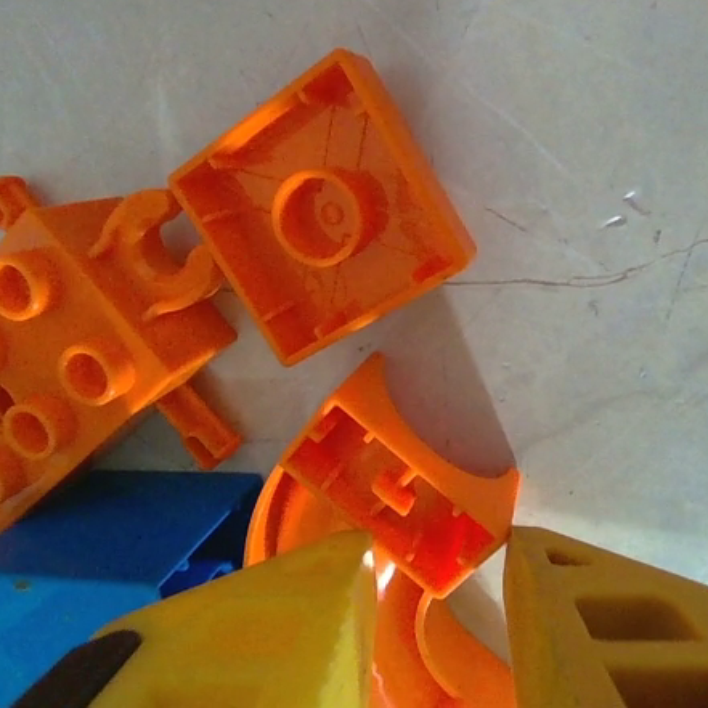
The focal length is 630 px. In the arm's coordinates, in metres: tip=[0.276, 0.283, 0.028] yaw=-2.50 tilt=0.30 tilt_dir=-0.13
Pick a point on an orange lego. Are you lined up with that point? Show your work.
Orange lego: pixel (320, 209)
Going straight down, the gripper lands at: (439, 562)
Gap right in the picture ≈ -0.018 m
Gap up in the picture ≈ 0.051 m
Picture right, in the arm's axes = (cos(yaw), sin(yaw)) = (cos(-2.50), sin(-2.50)) = (-0.801, -0.598)
Picture up, in the arm's axes = (-sin(yaw), cos(yaw)) = (0.598, -0.801)
Move = gap right · picture right + gap up · picture up = -0.018 · (-0.801, -0.598) + 0.051 · (0.598, -0.801) = (0.045, -0.030) m
Target = tip + move = (0.276, 0.283) + (0.045, -0.030) = (0.321, 0.253) m
Distance to move = √(0.045² + (-0.030)²) = 0.054 m
Lined up (within 0.02 m)? 0.054 ≥ 0.02, so no
